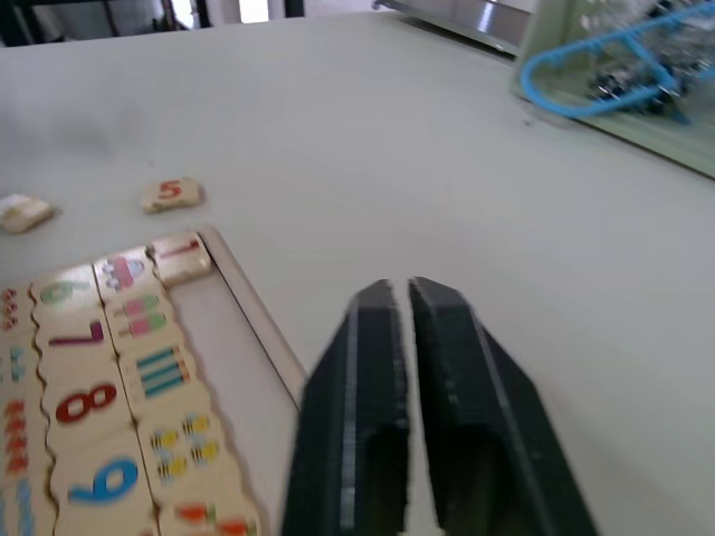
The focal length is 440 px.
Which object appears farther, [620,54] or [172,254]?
[620,54]

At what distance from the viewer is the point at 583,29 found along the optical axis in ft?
1.41

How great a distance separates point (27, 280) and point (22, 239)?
0.05 m

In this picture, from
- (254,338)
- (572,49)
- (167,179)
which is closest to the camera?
(254,338)

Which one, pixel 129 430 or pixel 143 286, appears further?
pixel 143 286

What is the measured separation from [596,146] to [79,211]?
0.39 m

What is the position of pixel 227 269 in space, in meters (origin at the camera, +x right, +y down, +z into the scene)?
(-0.069, 0.001, 0.235)

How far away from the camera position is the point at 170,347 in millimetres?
192

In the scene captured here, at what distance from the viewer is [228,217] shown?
10.83 inches

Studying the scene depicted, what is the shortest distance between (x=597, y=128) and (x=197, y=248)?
35.3 cm

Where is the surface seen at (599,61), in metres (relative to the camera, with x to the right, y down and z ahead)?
(0.229, -0.195, 0.410)

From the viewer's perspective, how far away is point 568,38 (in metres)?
0.43

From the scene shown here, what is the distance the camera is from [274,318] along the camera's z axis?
210 mm

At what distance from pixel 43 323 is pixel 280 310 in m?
0.11

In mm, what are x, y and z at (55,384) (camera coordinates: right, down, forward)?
(-122, 47, 177)

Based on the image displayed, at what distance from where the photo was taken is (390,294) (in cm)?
9.0

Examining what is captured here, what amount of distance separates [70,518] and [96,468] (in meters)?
0.02

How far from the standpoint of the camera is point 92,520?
5.47 inches

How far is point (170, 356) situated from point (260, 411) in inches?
1.92

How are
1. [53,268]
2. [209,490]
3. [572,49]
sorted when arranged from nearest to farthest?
[209,490], [53,268], [572,49]

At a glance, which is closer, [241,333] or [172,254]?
[241,333]

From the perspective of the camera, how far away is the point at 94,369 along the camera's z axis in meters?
0.18

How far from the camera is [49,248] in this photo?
0.25 meters
